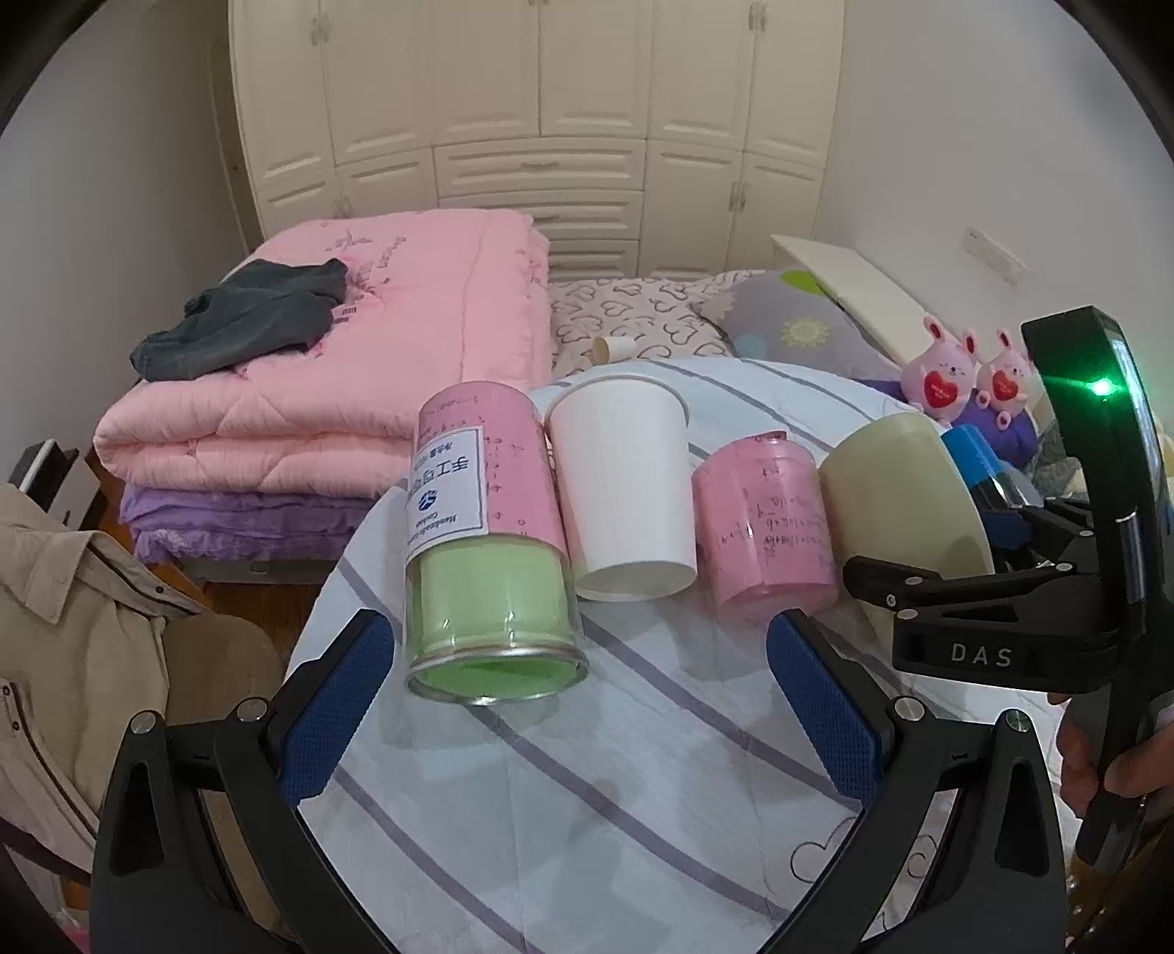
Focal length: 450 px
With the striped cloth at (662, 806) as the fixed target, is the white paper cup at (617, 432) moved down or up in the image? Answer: down
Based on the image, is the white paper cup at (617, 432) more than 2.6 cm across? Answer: yes
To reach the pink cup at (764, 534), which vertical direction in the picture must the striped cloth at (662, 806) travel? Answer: up
